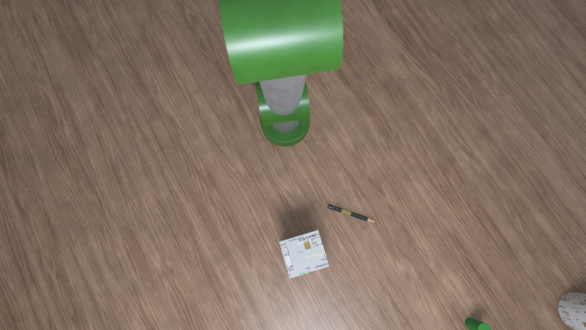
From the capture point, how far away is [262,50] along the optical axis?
0.924 feet

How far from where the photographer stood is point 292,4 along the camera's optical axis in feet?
0.888

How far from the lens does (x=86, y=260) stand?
0.757 metres

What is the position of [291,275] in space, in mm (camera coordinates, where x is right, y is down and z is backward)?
(-3, 203, -627)

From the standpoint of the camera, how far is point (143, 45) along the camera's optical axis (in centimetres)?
87.8

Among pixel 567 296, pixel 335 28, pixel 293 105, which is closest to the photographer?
pixel 335 28

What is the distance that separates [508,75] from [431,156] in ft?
0.963

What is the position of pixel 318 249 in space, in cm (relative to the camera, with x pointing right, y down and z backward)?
(4.7, 15.7, -63.7)

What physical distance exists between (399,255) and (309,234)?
240 mm

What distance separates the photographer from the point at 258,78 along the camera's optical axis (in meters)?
0.314

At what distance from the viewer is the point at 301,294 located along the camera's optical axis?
0.735 meters

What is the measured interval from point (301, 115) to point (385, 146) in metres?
0.248

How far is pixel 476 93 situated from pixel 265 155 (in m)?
0.536

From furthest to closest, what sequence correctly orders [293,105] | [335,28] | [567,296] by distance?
[567,296], [293,105], [335,28]

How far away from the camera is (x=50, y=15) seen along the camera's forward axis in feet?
2.959

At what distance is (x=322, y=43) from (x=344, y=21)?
2.196ft

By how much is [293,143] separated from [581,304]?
2.162 ft

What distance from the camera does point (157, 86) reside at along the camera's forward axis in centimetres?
85.1

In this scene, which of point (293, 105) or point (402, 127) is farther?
point (402, 127)

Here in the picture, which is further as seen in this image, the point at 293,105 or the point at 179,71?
the point at 179,71

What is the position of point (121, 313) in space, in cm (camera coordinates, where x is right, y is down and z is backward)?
(-36.7, 31.7, -73.1)

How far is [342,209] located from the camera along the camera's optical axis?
0.767 metres

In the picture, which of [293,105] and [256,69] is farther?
[293,105]
